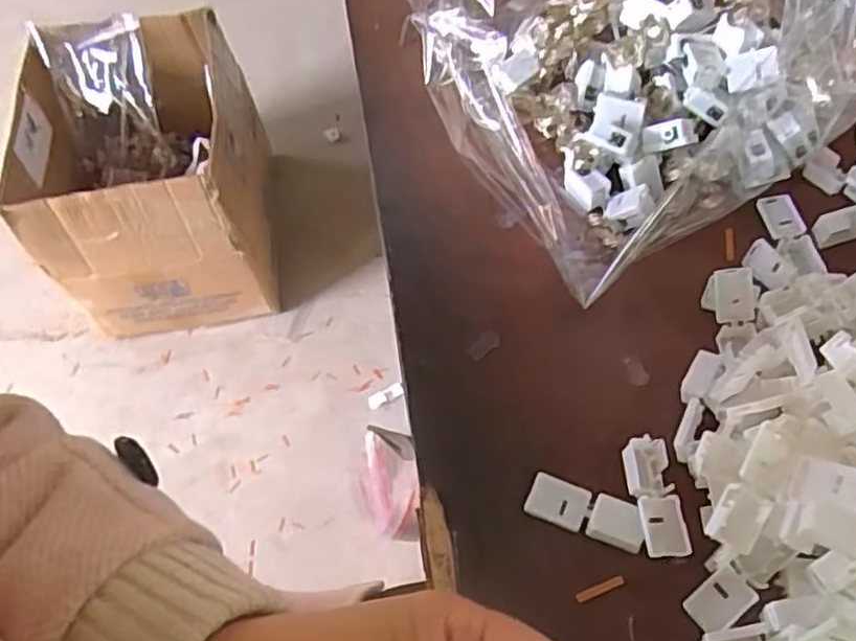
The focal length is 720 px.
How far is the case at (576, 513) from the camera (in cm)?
32.8
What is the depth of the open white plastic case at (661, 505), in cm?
33.0
